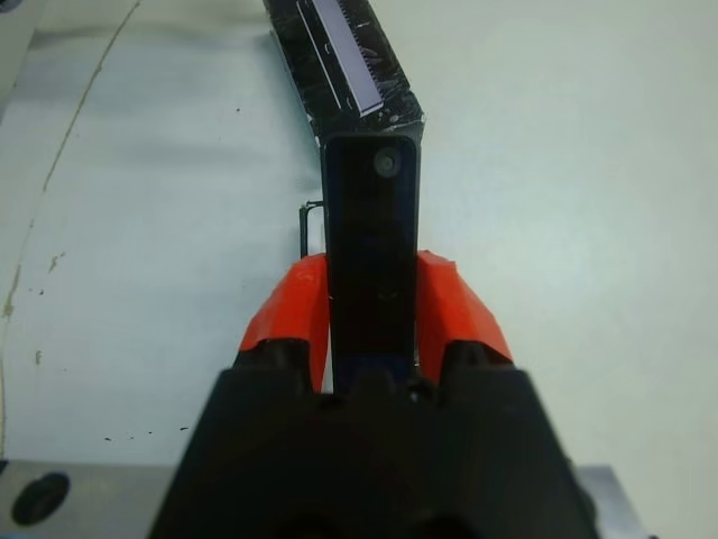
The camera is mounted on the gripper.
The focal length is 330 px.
Question: Depth to point (x=186, y=350), please.
A. 22 in B. 12 in C. 41 in D. 6 in
Answer: D. 6 in

Question: Depth to point (x=598, y=391), please.
A. 6 in B. 4 in C. 9 in
Answer: A. 6 in

Question: Depth to point (x=49, y=434), please.
A. 26 in B. 6 in C. 56 in D. 13 in
Answer: B. 6 in

Question: Depth to point (x=99, y=218), please.
A. 4 in B. 7 in C. 2 in D. 13 in
Answer: B. 7 in

Question: Depth to point (x=111, y=314), please.
A. 13 in B. 6 in C. 27 in D. 3 in
Answer: B. 6 in

Question: Depth to point (x=103, y=275), please.
A. 1 in B. 2 in C. 4 in D. 7 in
Answer: D. 7 in

Question: Estimate the camera's range to point (x=235, y=155).
A. 11 in B. 7 in
Answer: B. 7 in

Question: Point (x=99, y=218) to point (x=111, y=314), how far, in inches? Roughly is fine.
Answer: 2 in

